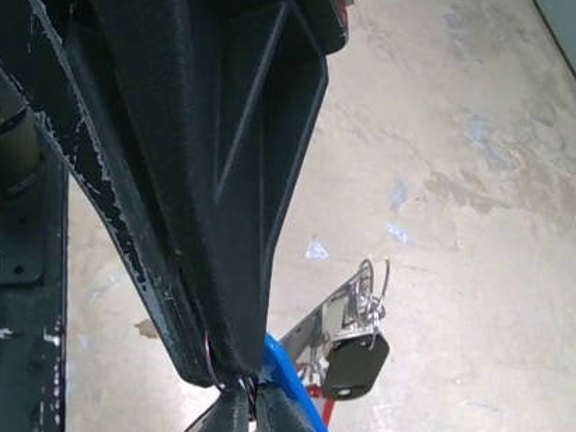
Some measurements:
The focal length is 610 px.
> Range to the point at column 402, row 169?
20.6 inches
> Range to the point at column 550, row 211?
20.6 inches
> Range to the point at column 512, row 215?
20.2 inches
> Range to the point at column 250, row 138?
5.4 inches
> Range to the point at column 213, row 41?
5.1 inches
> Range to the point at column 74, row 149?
4.4 inches
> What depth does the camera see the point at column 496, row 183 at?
21.0 inches
